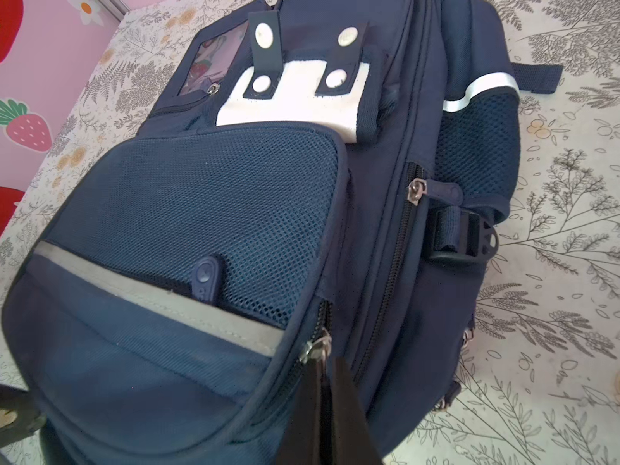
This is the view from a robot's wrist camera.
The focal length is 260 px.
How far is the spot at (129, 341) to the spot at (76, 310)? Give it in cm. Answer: Measured in 3D, the distance from the spot at (129, 341) to the spot at (76, 310) is 5.8 cm.
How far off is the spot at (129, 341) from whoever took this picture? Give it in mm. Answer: The spot at (129, 341) is at a depth of 135 mm.
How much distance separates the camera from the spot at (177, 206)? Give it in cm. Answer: In camera coordinates, the spot at (177, 206) has a depth of 15.9 cm.
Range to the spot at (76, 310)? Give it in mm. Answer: The spot at (76, 310) lies at roughly 164 mm from the camera.
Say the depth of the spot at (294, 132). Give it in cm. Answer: The range from the camera to the spot at (294, 132) is 13.8 cm.
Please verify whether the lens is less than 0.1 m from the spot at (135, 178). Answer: nope
